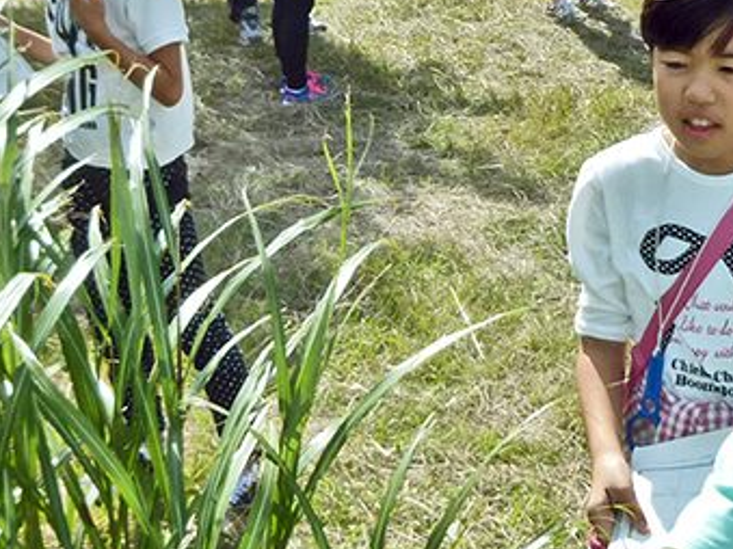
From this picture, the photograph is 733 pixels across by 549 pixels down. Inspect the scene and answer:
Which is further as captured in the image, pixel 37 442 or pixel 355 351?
pixel 355 351

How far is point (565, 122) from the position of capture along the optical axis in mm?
6678

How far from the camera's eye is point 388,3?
8.41 m

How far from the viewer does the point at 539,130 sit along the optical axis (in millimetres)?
6601

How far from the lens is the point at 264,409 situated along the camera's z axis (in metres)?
2.21

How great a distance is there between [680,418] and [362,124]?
4.55 metres

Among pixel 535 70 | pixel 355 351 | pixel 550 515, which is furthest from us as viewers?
pixel 535 70

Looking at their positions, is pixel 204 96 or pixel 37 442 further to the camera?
pixel 204 96

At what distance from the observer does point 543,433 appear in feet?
14.2

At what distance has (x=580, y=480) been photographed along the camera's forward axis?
413cm

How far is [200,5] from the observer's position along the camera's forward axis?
8.56 meters

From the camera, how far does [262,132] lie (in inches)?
267

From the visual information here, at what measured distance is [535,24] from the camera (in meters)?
8.03

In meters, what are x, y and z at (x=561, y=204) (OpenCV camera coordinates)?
(0.53, -0.19, 5.93)

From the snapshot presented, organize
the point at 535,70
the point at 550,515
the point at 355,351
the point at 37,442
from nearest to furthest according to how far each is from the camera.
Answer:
the point at 37,442 → the point at 550,515 → the point at 355,351 → the point at 535,70

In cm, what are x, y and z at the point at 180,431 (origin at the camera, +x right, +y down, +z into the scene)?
(-18, 15, 215)

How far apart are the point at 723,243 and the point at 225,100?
4.87 metres

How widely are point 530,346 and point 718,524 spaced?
317 centimetres

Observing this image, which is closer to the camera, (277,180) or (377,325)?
(377,325)

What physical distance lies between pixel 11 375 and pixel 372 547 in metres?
0.39

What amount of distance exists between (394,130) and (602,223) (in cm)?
430

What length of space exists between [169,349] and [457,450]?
2200 millimetres

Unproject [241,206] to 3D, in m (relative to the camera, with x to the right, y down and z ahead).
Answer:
(-0.34, -0.19, 6.05)
